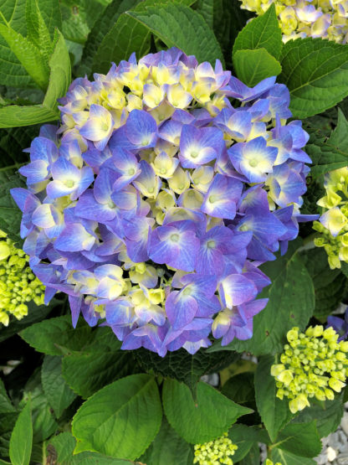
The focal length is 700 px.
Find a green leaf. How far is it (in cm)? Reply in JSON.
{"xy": [279, 305], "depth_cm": 43.0}
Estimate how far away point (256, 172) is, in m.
0.340
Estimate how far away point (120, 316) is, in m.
0.352
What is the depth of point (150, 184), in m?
0.337
